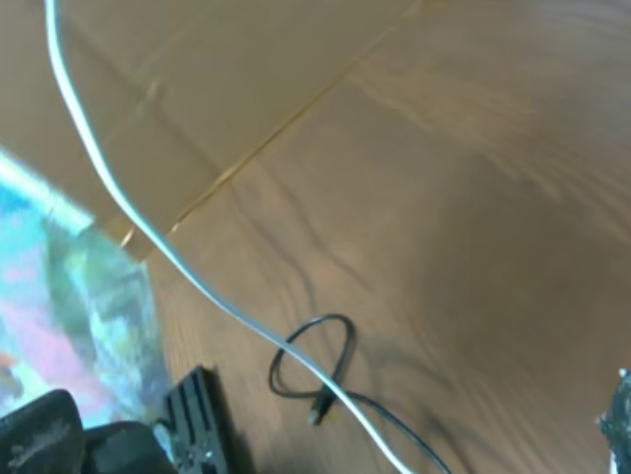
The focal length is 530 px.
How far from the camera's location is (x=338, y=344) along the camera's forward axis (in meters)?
0.521

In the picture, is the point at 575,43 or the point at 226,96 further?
the point at 226,96

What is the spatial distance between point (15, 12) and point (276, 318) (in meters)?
0.526

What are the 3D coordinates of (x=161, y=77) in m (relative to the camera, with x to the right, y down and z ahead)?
(-0.229, -0.237, 0.788)

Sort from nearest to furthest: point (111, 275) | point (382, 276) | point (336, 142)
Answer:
point (382, 276) < point (336, 142) < point (111, 275)

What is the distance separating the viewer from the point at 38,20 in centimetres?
70.3

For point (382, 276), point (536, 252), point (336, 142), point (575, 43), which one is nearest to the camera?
point (536, 252)

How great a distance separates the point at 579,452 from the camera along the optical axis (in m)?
0.337

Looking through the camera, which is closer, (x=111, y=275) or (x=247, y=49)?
(x=247, y=49)

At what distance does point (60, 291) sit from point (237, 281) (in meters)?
0.391

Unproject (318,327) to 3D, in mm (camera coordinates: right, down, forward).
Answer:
(4, 94, 552)

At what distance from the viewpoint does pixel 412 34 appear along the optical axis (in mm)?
813

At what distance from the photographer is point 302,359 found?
531 mm

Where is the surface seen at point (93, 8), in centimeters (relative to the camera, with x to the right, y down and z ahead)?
(-30.0, -30.8, 71.8)

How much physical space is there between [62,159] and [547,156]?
67.3cm

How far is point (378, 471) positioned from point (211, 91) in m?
0.618

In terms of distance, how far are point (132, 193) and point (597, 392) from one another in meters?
0.725

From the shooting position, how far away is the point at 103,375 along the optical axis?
1.006m

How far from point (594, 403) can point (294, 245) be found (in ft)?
1.297

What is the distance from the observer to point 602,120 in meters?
0.491

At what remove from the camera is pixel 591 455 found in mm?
332

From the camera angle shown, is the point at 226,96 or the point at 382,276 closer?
the point at 382,276

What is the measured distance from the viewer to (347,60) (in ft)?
2.864
